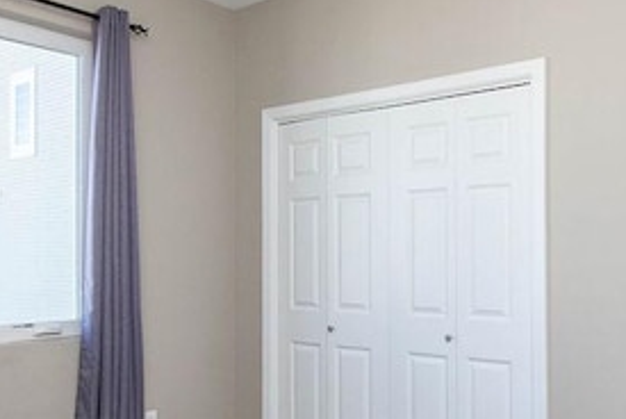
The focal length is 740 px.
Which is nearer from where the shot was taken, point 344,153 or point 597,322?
point 597,322

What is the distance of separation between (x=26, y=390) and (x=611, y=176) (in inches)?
103

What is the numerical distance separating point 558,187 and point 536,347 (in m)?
0.67

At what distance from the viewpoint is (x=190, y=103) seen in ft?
13.2

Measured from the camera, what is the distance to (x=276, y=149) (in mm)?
4101

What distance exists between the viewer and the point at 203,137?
407 cm

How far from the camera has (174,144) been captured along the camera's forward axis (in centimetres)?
390

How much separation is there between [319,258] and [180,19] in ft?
4.86

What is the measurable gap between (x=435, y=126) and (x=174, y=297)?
1.58 metres

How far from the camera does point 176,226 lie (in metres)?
3.88

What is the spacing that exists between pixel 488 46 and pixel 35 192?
2.13 m

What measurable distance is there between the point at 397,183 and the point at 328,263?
0.57 m

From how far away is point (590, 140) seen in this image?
3.05 m

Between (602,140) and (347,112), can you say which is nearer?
(602,140)

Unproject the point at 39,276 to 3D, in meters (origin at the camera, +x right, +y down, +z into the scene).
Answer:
(-1.26, 0.31, 3.31)

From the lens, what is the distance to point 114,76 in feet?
11.5

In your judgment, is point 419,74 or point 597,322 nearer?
point 597,322

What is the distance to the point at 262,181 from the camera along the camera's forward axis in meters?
4.10

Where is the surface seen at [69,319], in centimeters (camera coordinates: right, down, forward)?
(-115, 52, 339)

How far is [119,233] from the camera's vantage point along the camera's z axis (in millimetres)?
3434

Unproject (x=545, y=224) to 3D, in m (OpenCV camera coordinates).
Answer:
(0.96, 0.07, 3.14)
